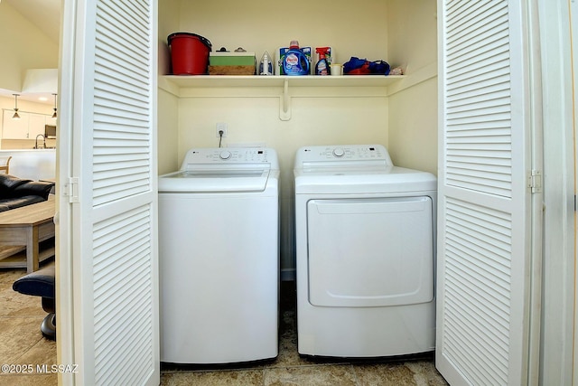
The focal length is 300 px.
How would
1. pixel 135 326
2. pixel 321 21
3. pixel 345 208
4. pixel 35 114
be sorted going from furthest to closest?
pixel 35 114, pixel 321 21, pixel 345 208, pixel 135 326

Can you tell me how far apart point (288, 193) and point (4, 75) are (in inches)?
202

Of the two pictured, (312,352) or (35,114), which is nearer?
(312,352)

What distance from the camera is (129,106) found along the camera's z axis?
3.45 feet

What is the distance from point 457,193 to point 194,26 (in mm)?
2157

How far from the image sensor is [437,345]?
137 centimetres

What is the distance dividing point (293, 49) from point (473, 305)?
177 centimetres

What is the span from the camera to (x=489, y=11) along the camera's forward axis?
100 cm

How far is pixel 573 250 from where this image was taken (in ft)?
2.90

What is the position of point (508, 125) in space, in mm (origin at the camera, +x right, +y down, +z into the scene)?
(693, -214, 935)

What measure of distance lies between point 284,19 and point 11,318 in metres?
2.73

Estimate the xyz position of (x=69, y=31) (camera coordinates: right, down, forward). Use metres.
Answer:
(-0.59, -0.44, 0.80)

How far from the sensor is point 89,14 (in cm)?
82

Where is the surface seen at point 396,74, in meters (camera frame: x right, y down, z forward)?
(0.73, -0.81, 2.01)

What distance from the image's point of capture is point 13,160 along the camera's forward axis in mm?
5633

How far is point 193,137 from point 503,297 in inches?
81.6

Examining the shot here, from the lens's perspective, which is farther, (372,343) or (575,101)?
(372,343)

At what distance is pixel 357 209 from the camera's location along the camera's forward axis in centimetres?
136

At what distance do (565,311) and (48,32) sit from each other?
7407mm

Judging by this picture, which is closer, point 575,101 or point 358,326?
point 575,101

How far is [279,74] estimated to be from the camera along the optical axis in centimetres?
207

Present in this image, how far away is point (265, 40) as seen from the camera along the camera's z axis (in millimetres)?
2256

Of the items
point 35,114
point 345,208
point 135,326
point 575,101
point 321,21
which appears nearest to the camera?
point 575,101
